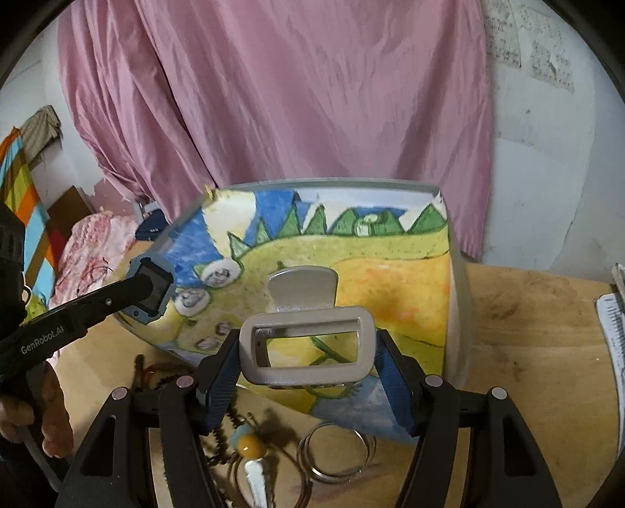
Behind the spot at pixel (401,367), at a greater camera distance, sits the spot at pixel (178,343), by 11.1cm.
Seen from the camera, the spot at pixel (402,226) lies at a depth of 23.5cm.
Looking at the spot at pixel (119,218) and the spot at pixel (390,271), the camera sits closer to the spot at pixel (390,271).
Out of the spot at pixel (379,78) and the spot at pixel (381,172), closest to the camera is the spot at pixel (379,78).
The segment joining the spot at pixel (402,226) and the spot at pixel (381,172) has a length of 50.6cm.
